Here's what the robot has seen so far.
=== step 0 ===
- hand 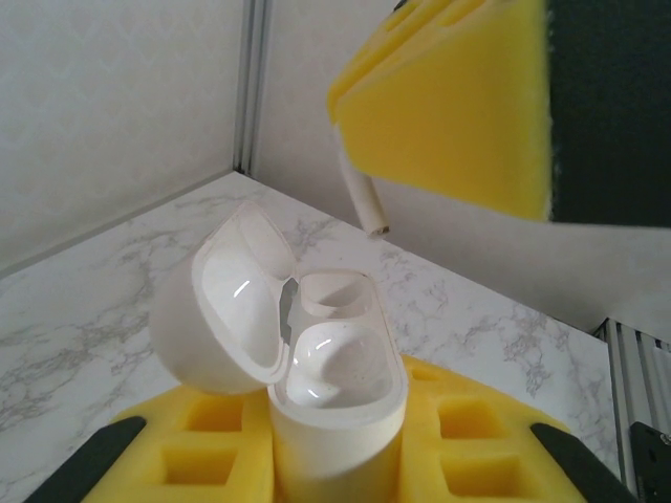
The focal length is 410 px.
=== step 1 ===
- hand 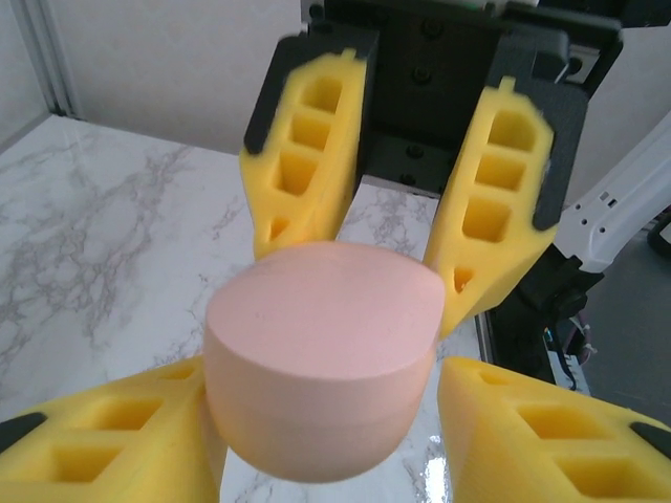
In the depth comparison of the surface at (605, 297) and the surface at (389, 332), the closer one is the surface at (389, 332).
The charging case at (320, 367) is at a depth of 0.060 m.
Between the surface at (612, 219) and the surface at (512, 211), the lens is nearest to the surface at (512, 211).
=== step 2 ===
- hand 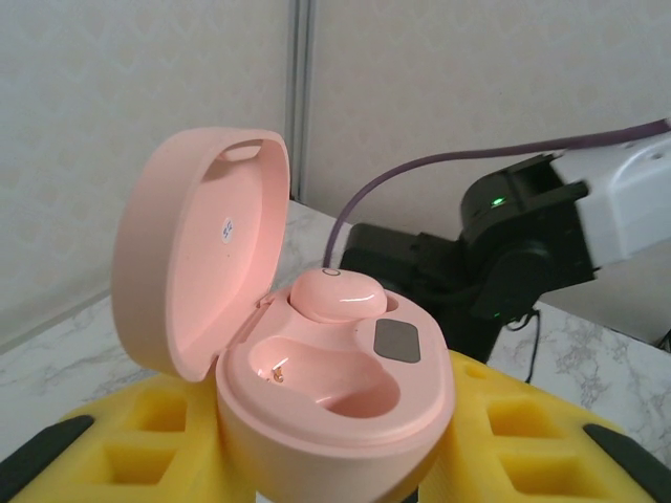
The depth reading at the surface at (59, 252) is 0.523 m.
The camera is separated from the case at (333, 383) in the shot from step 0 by 0.064 m.
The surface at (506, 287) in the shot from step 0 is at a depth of 0.734 m.
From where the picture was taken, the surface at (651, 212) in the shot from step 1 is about 0.384 m away.
